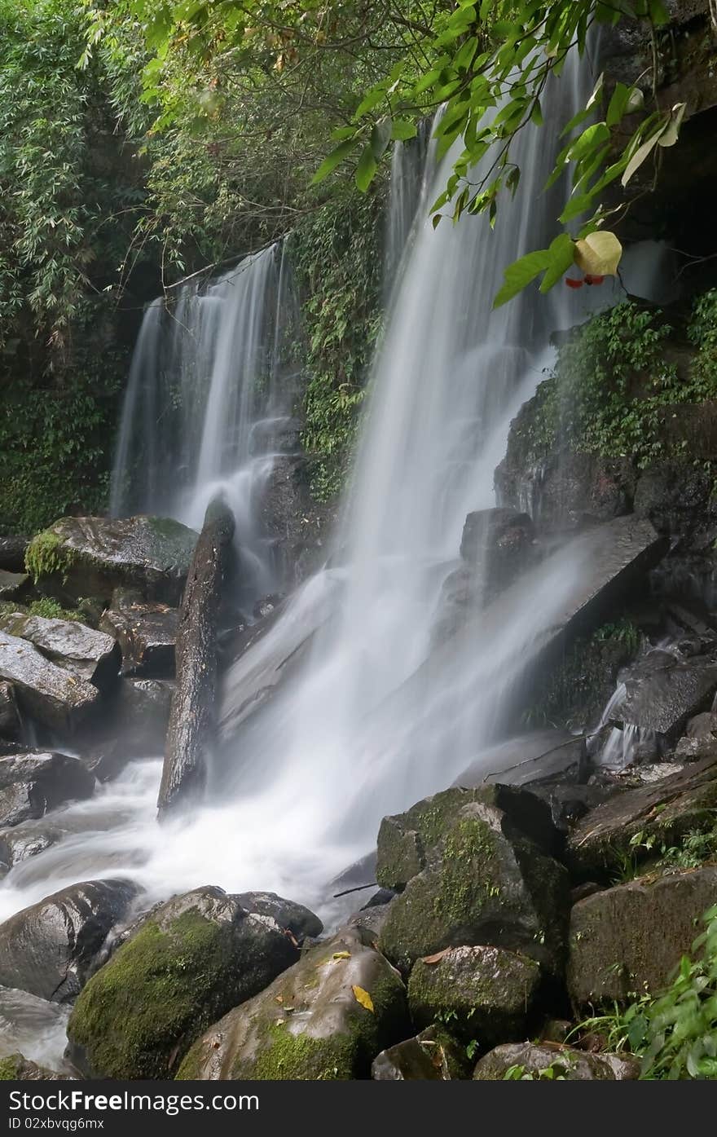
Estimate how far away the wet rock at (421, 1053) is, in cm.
321.2
